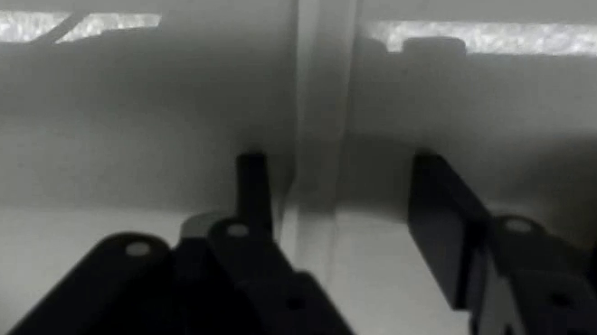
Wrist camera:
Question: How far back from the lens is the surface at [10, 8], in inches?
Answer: 5.7 in.

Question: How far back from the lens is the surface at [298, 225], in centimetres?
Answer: 17.8 cm.

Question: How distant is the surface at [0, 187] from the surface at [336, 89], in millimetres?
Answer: 88 mm.

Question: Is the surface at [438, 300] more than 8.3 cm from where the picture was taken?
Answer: Yes.

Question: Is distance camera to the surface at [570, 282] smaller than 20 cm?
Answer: Yes.

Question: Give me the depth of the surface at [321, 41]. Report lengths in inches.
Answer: 6.2 in.

